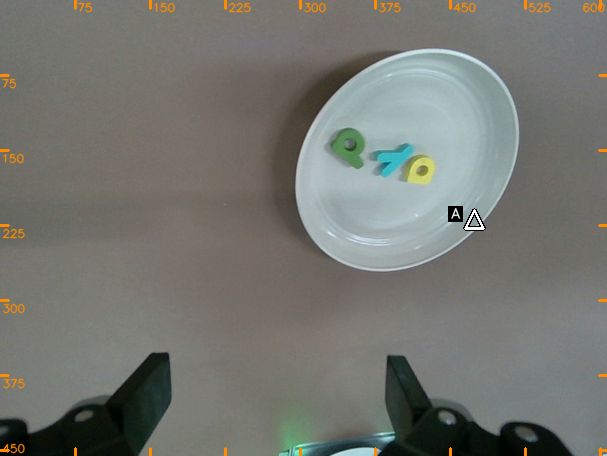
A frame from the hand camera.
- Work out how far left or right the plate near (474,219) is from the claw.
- Right 17.6 cm
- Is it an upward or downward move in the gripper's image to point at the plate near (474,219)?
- Up
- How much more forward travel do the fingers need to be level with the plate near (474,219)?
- 19.4 cm
